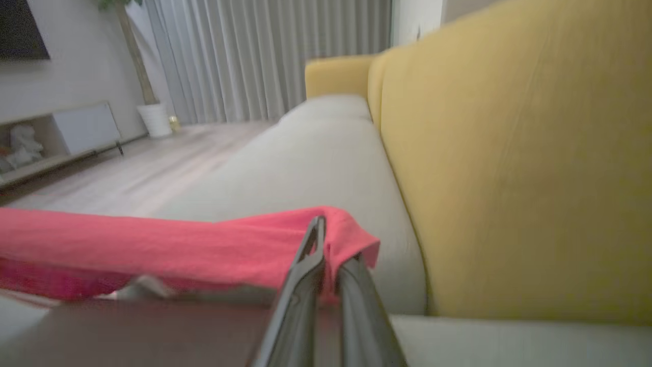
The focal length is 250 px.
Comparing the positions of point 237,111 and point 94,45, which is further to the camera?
point 237,111

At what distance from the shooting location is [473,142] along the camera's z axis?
0.930 ft

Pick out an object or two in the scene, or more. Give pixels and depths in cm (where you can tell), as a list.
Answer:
- garment (178, 245)
- yellow backrest (510, 153): 24.9 cm

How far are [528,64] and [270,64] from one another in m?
3.527

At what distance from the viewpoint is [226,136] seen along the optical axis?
2.787 meters

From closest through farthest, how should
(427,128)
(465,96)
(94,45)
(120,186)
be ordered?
(465,96) → (427,128) → (120,186) → (94,45)

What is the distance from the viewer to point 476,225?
302mm

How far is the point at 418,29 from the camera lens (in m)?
1.712

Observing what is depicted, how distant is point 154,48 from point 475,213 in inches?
167.94

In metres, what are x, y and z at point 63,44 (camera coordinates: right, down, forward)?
(-2.350, -1.427, 2.084)

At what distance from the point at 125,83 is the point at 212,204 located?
3.302 metres

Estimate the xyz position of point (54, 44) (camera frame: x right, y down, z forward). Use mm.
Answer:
(-2358, -1379, 2008)

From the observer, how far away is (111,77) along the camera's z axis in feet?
8.426

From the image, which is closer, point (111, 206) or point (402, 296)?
point (402, 296)

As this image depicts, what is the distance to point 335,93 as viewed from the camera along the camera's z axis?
8.068 feet

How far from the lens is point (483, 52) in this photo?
0.278 metres

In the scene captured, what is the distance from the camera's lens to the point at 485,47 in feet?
0.903

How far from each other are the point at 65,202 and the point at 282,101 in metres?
2.577
